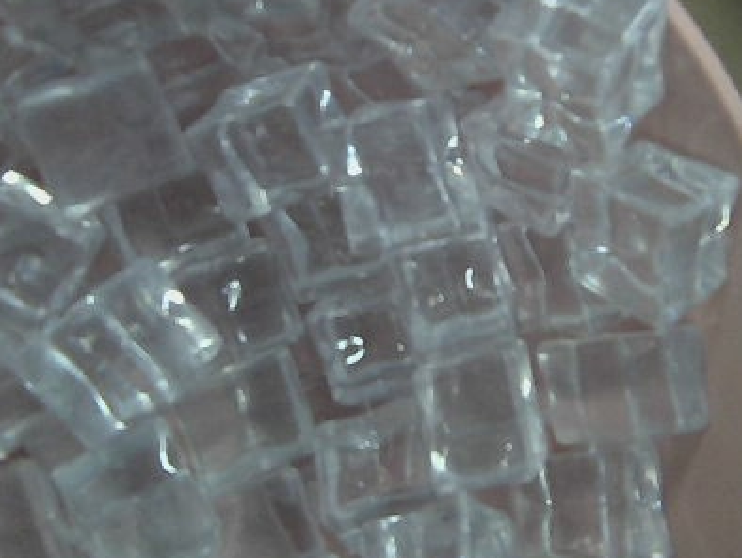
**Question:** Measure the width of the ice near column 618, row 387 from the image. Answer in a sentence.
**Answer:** The ice near column 618, row 387 measures 2.1 cm across.

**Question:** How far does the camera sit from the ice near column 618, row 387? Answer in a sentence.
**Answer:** The z-distance from the camera to the ice near column 618, row 387 is 16.6 cm.

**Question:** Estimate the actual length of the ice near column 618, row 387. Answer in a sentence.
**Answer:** Along its longest axis, the ice near column 618, row 387 measures 2.9 cm.

